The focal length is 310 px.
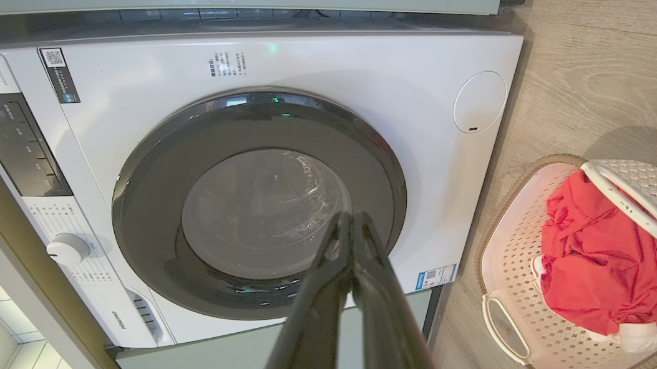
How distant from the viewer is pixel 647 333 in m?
0.334

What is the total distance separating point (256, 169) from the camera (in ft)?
1.710

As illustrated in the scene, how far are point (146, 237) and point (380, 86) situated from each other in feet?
1.419

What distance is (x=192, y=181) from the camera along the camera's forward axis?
0.469 m

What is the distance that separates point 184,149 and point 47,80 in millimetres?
182

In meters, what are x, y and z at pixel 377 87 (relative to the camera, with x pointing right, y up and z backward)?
(0.075, 0.153, -0.474)

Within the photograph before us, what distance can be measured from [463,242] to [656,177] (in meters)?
0.449

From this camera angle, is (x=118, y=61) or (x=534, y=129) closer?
(x=118, y=61)

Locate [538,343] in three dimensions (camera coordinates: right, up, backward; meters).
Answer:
(0.305, -0.233, -0.434)

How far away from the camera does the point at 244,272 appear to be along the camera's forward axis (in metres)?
0.626

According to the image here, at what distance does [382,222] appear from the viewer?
58.5 centimetres

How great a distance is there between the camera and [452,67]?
486 millimetres

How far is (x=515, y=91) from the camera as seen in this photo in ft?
1.818

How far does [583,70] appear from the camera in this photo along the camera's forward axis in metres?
0.427

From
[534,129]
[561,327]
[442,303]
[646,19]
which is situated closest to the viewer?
[646,19]

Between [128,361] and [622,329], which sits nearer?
[622,329]

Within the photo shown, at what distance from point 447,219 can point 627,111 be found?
373mm

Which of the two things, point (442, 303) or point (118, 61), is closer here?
point (118, 61)

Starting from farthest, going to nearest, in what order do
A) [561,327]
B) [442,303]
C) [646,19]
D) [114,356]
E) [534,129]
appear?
[442,303], [114,356], [534,129], [561,327], [646,19]

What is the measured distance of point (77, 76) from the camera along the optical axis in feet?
1.278

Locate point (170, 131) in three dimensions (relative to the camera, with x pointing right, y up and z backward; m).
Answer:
(-0.207, 0.069, -0.410)

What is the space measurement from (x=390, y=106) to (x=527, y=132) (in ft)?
0.904

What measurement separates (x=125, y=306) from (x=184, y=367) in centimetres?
24.8
